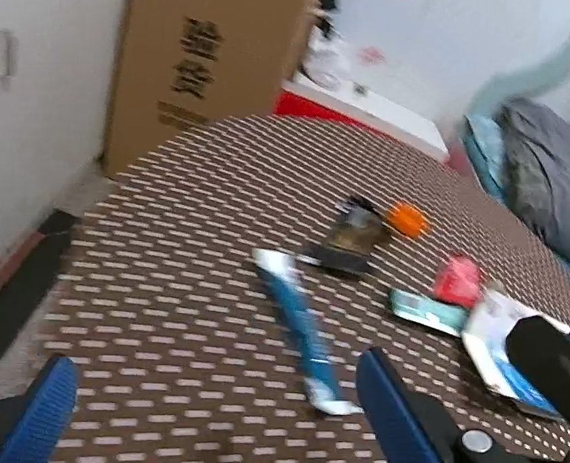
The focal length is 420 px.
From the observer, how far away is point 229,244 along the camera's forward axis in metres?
0.260

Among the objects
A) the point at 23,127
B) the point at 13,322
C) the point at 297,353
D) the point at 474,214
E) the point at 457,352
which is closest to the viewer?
the point at 297,353

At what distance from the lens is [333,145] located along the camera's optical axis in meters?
0.418

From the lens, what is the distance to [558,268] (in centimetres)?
44.7

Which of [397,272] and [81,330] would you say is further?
[397,272]

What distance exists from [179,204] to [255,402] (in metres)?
0.141

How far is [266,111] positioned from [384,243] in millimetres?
850

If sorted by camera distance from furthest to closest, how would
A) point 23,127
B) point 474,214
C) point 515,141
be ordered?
point 515,141 > point 23,127 > point 474,214

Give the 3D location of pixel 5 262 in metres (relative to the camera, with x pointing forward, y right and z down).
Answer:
(0.863, -0.684, 0.073)

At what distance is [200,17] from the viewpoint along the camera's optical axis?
93.8 centimetres

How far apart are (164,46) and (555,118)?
4.973 ft

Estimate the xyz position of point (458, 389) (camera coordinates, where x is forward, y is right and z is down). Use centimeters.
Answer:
(24.3, 11.6, 10.0)

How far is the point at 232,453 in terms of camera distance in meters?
0.164

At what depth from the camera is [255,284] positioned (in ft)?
0.799

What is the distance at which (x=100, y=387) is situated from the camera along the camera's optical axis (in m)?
0.162

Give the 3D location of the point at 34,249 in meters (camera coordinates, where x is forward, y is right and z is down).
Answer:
(0.979, -0.669, 0.045)

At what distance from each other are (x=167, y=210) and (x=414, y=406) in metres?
0.211

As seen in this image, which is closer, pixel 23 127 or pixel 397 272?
pixel 397 272

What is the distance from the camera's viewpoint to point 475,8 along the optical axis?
1387 mm

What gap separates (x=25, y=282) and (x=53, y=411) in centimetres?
101.1

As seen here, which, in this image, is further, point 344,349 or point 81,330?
point 344,349

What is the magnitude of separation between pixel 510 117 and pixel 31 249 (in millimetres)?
1744

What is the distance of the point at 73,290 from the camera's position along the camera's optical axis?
0.630 feet
